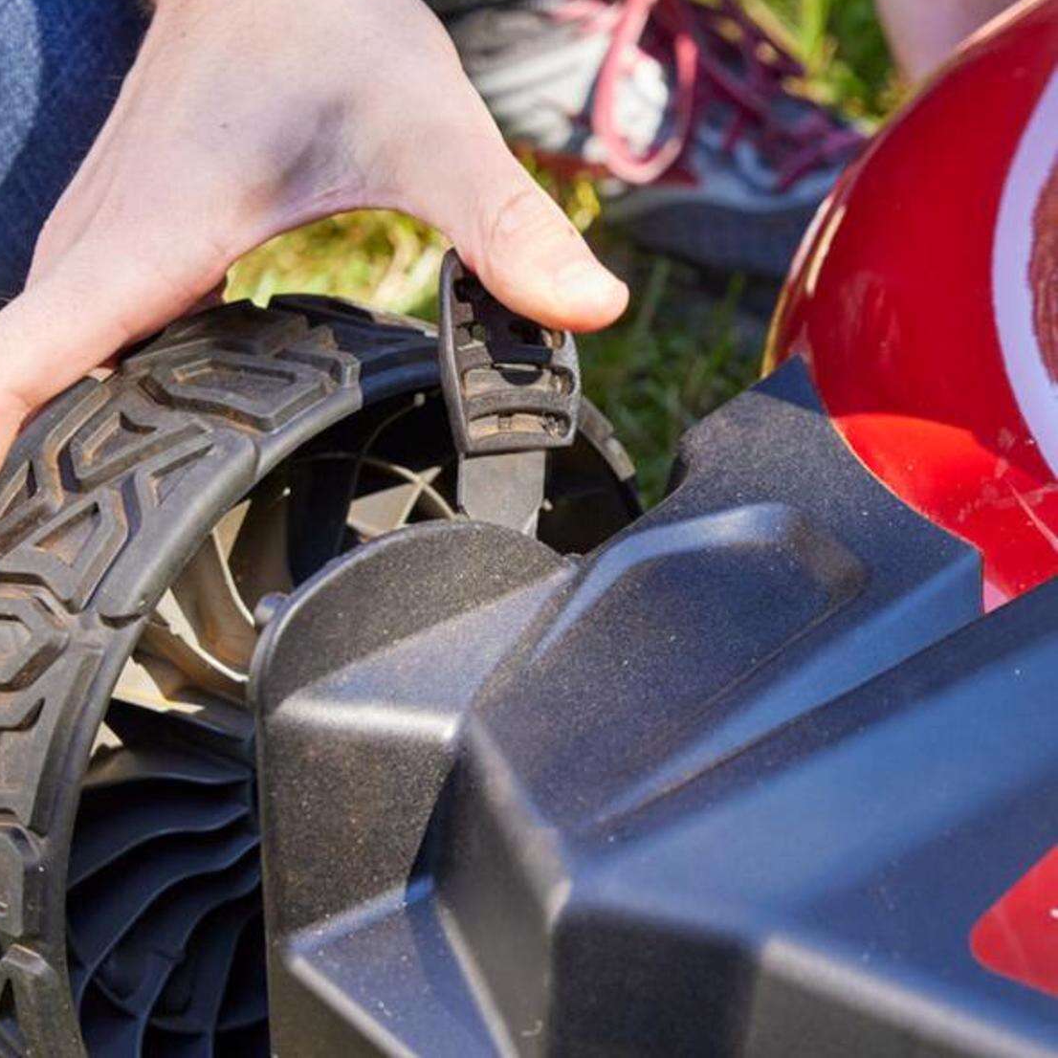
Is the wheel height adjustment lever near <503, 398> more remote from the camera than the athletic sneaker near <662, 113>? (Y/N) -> N
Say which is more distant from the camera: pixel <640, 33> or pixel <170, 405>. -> That's pixel <640, 33>.
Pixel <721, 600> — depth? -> Its depth is about 706 millimetres.
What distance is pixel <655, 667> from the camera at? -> Estimated at 690 millimetres.
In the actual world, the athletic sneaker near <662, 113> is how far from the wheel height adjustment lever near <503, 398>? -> 519 millimetres or so.
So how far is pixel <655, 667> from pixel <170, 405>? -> That's roughly 127 millimetres.
